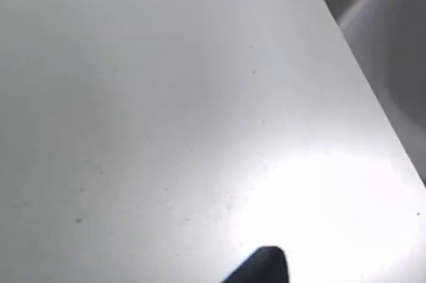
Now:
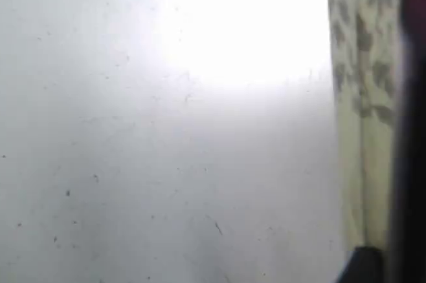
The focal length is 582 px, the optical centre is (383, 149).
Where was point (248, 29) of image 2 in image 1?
[335, 224]
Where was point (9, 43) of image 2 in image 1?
[166, 228]
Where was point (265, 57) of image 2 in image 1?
[347, 250]
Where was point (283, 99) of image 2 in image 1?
out of view
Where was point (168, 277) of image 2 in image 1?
out of view
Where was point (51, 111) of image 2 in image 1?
out of view
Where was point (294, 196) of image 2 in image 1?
out of view
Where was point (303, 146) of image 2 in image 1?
out of view
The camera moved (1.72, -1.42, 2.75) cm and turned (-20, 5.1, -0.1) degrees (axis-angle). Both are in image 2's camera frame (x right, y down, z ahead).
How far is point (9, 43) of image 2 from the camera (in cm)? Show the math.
Match in image 1: (166, 228)
Lens distortion: small
With the camera's turn undone = (166, 228) rotated by (20, -5.1, 0.1) degrees = (101, 21)
Disparity in x = 101 - 9 = 92 px
Pixels from centre = 101 - 383 = -282 px
Depth = (focal length * move right - pixels from centre * move ahead) / disparity = (582 * 1.72 - (-282) * 2.75) / 92 = (1001.04 - (-775.5)) / 92 = 1776.54 / 92 = 19.3 cm
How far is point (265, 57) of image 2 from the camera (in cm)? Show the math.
Match in image 1: (347, 250)
Lens distortion: small
With the camera's turn undone = (347, 250) rotated by (20, -5.1, 0.1) degrees = (294, 44)
Disparity in x = 294 - 265 = 29 px
Pixels from centre = 294 - 383 = -89 px
Depth = (focal length * move right - pixels from centre * move ahead) / disparity = (582 * 1.72 - (-89) * 2.75) / 29 = (1001.04 - (-244.75)) / 29 = 1245.79 / 29 = 43.0 cm
